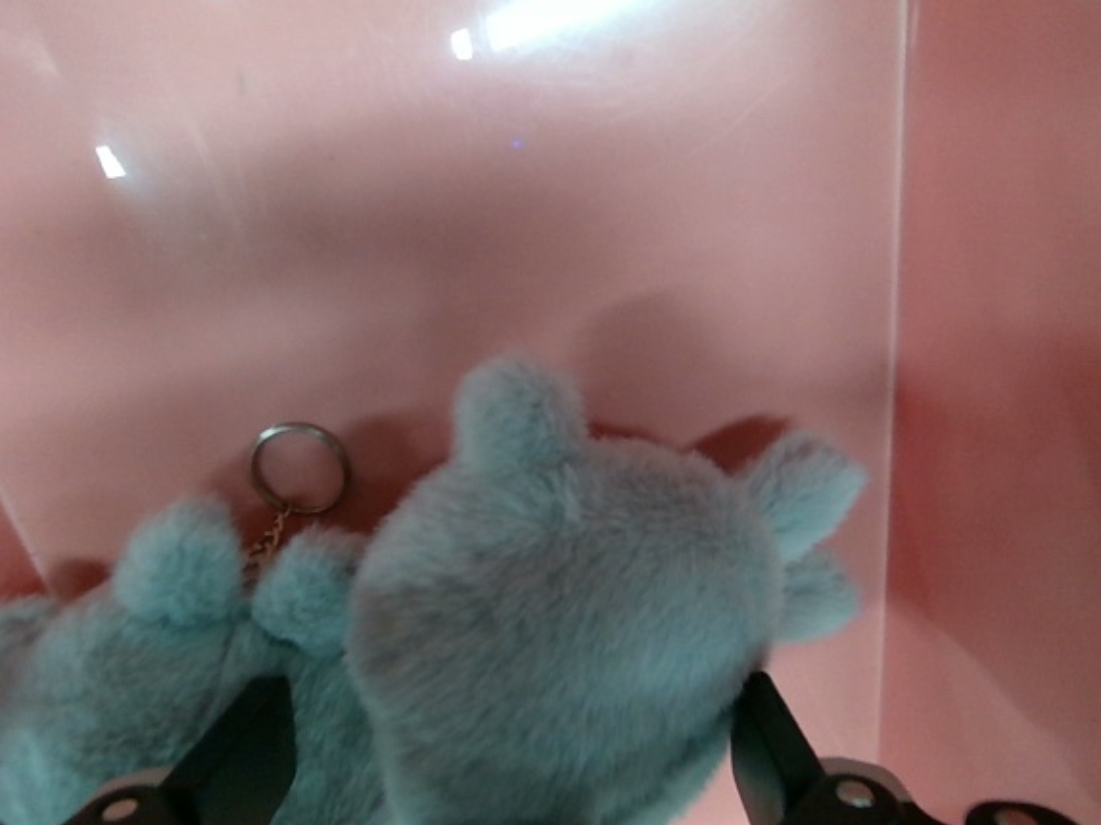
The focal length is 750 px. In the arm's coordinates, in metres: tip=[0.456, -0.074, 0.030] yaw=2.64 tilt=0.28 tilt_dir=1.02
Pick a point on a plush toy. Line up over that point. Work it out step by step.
Plush toy: pixel (570, 597)
Where the gripper would land: (520, 593)
Offset right in the image ≈ 0.013 m
Offset up in the image ≈ 0.041 m
Image right, in the arm's axes = (cos(yaw), sin(yaw)) = (cos(2.64), sin(2.64)) = (-0.877, 0.481)
Image up, in the arm's axes = (-sin(yaw), cos(yaw)) = (-0.481, -0.877)
Move = offset right × image right + offset up × image up = 0.013 × (-0.877, 0.481) + 0.041 × (-0.481, -0.877) = (-0.031, -0.030) m
New position = tip + move = (0.456, -0.074) + (-0.031, -0.030) = (0.425, -0.104) m
Length of the move = √((-0.031)² + (-0.030)²) = 0.043 m
Lined up already (within 0.02 m)? 0.043 ≥ 0.02, so no
